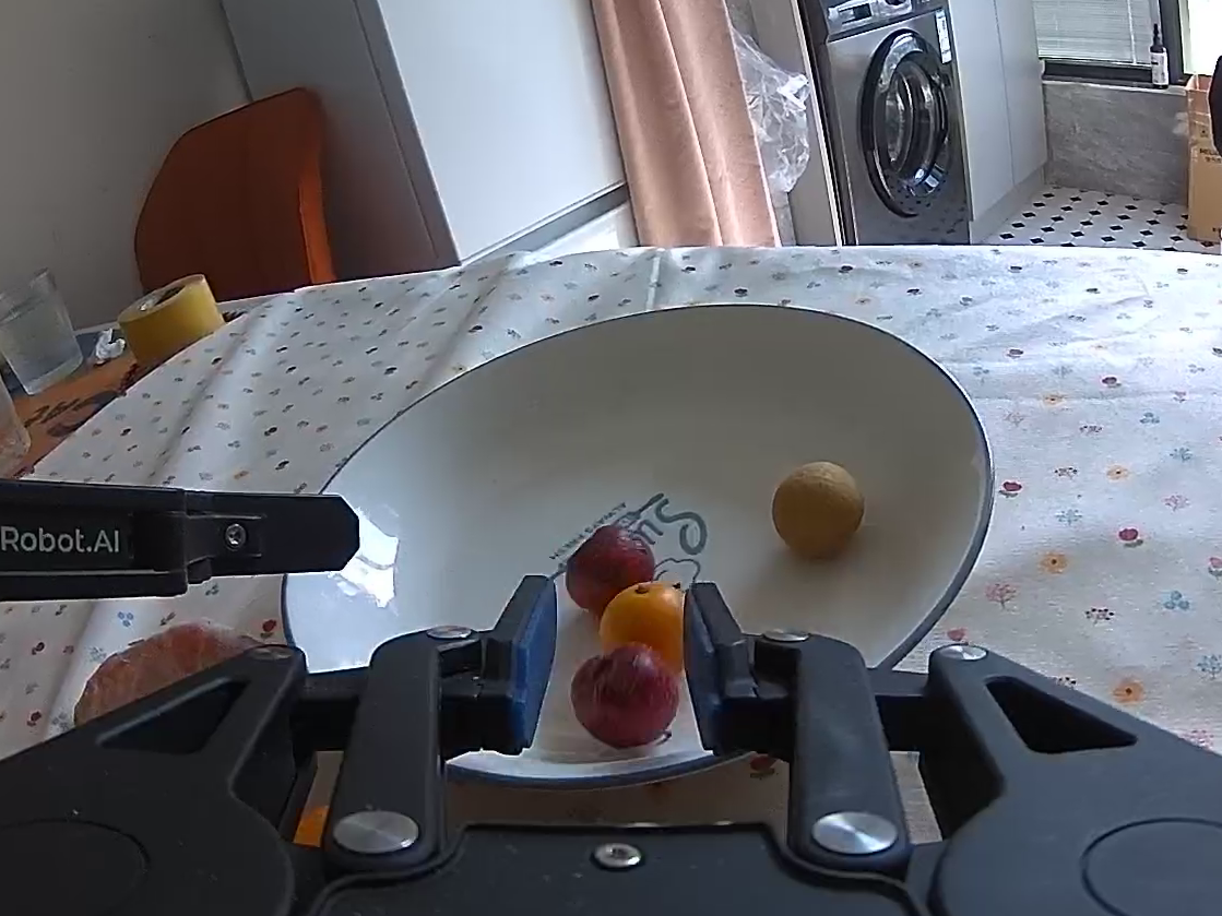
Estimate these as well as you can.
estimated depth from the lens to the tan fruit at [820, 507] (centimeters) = 22.0
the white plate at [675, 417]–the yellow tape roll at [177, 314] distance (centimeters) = 43.7
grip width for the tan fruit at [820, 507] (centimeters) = 2.6
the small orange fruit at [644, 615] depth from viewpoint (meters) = 0.172
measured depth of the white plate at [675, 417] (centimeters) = 29.6
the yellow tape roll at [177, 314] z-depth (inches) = 21.5
